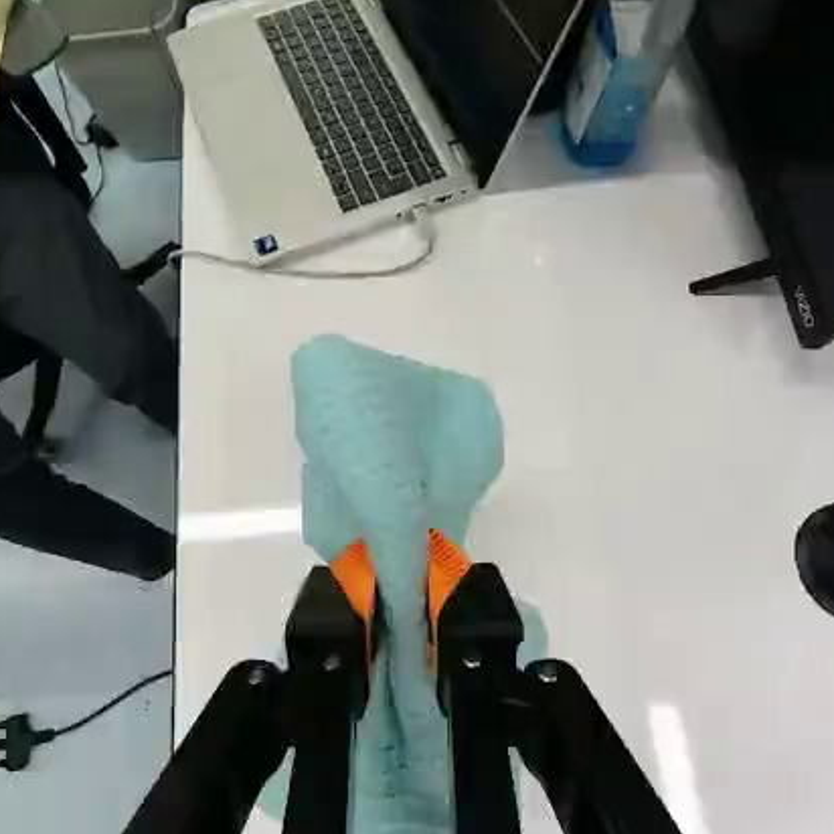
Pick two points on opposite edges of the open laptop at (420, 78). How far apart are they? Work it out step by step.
Real span ~ 32.7 cm
Endpoints: (208, 153), (573, 25)
Span in pixels = sqrt((573 - 208)**2 + (153 - 25)**2) = 387 px
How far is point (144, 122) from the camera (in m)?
1.36
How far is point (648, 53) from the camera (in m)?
0.37
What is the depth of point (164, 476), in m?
1.20
